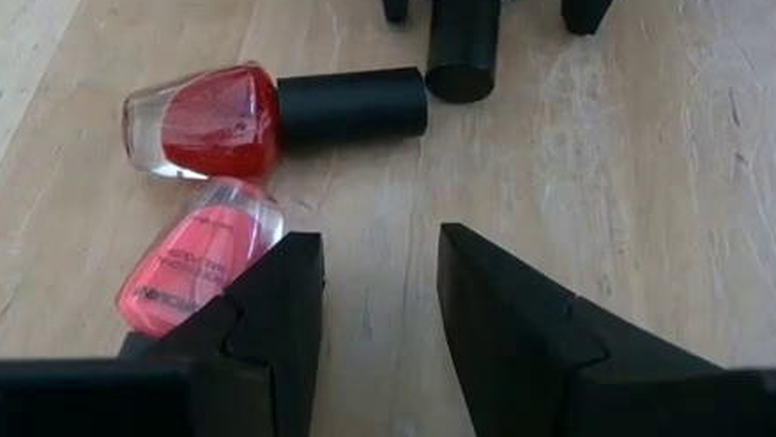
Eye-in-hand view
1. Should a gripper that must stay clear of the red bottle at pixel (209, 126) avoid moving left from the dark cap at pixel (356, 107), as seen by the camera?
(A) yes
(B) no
(A) yes
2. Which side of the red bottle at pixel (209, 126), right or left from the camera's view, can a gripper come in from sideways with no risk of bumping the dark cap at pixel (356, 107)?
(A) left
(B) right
(A) left
